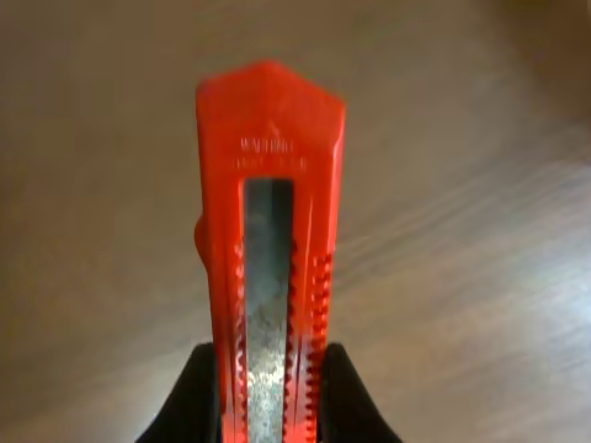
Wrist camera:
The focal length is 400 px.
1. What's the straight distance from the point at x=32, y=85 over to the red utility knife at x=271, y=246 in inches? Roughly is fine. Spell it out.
ten inches
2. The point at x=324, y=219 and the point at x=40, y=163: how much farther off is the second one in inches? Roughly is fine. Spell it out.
seven inches
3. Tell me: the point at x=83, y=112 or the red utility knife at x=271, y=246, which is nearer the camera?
the red utility knife at x=271, y=246
